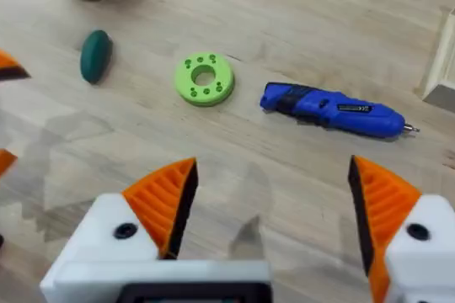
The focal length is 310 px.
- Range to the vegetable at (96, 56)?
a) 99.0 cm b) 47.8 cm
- b
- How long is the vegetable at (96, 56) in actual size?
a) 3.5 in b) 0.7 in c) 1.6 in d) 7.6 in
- a
